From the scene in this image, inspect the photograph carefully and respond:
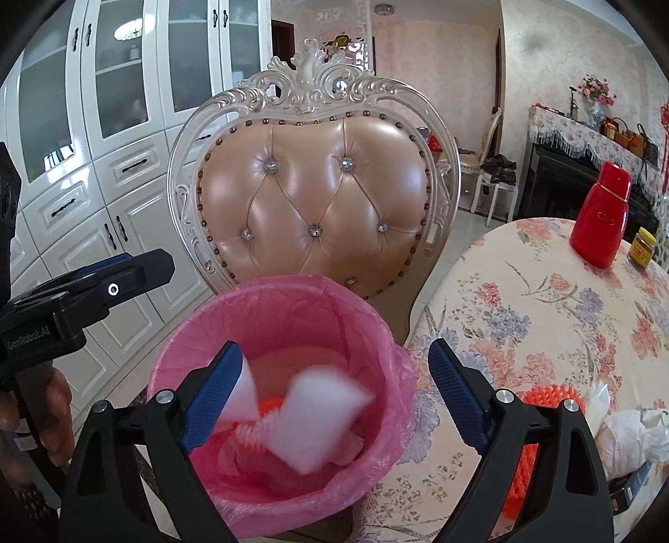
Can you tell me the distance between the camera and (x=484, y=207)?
222.2 cm

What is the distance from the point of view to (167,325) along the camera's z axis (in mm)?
1201

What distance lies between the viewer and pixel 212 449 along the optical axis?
210mm

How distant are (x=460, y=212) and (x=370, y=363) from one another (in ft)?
8.23

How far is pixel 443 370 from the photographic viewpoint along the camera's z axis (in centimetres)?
9.6

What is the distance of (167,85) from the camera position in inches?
29.17

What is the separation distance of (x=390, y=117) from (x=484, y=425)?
0.47 m

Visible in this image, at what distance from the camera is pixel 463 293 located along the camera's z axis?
1.080 feet

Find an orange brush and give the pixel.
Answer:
[548, 395]

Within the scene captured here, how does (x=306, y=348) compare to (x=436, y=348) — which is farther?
(x=306, y=348)

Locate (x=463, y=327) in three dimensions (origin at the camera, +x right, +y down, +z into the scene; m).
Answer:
(0.153, 0.063, 0.282)

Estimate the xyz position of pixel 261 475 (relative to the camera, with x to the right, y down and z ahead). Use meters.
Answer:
(-0.078, 0.206, 0.198)

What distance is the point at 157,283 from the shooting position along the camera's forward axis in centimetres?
10.8

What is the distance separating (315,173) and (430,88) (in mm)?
3808

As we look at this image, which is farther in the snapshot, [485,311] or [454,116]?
[454,116]

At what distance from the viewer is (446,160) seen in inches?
15.89

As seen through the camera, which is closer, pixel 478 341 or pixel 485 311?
pixel 478 341

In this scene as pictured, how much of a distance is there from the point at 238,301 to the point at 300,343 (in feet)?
0.34

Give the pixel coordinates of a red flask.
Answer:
(602, 222)
